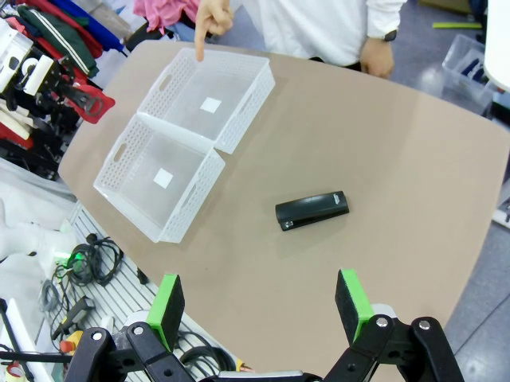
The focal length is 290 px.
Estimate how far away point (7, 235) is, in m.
0.648
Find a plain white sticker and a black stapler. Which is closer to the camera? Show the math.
Plain white sticker: pixel (211, 103), depth ≈ 66.7 cm
Black stapler: pixel (295, 214), depth ≈ 45.6 cm
Compare the depths: 45.6 < 66.7
Closer to the camera: black stapler
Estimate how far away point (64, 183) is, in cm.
221.2
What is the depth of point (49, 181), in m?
2.043
